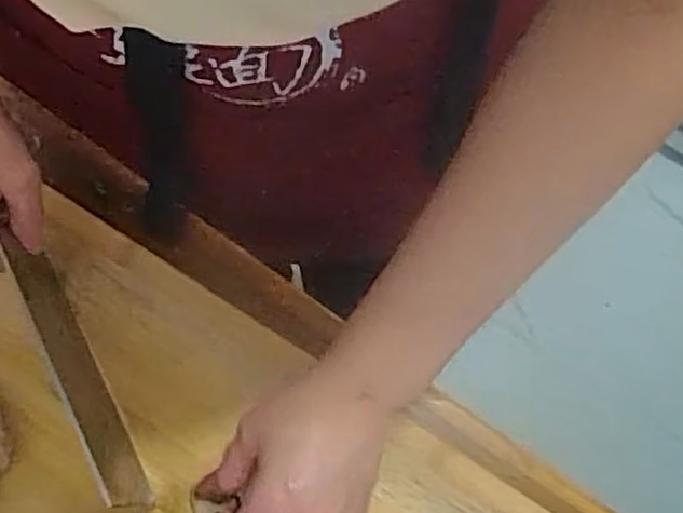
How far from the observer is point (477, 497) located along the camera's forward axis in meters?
0.451

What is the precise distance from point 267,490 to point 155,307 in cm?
16.4

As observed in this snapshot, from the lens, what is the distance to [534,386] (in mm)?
1439

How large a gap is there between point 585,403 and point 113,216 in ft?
3.772

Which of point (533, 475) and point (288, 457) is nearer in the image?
point (288, 457)

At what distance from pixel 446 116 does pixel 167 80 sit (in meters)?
0.194

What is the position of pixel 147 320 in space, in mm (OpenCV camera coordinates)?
(-133, 43, 476)

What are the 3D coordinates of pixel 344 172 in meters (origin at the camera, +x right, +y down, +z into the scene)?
(0.001, -0.058, 0.504)

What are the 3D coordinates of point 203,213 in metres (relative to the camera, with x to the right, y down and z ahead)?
(-0.100, -0.031, 0.510)

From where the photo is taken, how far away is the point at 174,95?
0.506 m

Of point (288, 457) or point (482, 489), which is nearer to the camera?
point (288, 457)

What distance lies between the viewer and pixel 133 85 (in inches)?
19.72

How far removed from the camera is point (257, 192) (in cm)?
51.1

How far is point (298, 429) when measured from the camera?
37.4 centimetres

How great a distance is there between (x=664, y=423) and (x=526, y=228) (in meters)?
1.164

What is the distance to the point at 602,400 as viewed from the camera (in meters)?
1.404

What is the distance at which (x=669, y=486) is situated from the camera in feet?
4.186

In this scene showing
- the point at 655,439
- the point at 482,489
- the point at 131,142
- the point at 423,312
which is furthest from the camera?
the point at 655,439

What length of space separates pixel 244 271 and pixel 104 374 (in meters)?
0.119

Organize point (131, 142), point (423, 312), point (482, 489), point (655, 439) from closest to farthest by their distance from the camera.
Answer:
point (423, 312), point (482, 489), point (131, 142), point (655, 439)

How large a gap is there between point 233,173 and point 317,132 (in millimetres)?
66

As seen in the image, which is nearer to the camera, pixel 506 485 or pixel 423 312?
pixel 423 312

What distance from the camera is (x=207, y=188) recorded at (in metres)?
0.509
